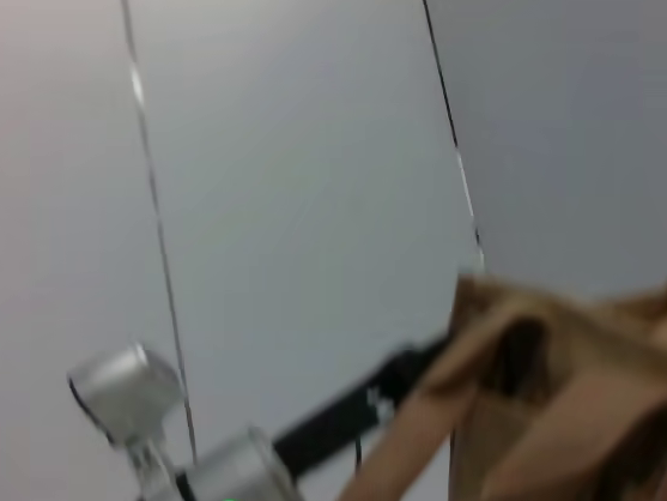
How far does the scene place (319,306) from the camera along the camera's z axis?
0.850 m

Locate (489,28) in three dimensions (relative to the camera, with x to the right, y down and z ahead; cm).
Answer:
(19.0, -27.1, 88.9)

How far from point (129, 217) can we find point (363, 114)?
12.92 inches

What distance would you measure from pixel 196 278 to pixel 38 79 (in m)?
0.269

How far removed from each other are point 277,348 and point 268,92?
0.312 metres

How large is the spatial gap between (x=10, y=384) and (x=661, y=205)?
648 millimetres

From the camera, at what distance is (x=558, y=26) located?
0.779m

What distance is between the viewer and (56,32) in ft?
2.650

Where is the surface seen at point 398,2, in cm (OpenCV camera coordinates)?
(8.9, -34.1, 100.5)

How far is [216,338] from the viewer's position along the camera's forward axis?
79.5 centimetres

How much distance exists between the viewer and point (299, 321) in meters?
0.837

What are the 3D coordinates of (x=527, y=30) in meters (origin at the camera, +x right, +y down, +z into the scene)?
(0.219, -0.248, 0.824)

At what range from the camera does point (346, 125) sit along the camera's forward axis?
922 millimetres

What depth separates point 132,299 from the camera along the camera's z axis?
77.1 cm

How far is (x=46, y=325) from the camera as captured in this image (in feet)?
2.408

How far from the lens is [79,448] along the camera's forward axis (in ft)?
2.375

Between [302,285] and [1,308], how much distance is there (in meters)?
0.315

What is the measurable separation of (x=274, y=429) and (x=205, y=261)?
0.200 meters
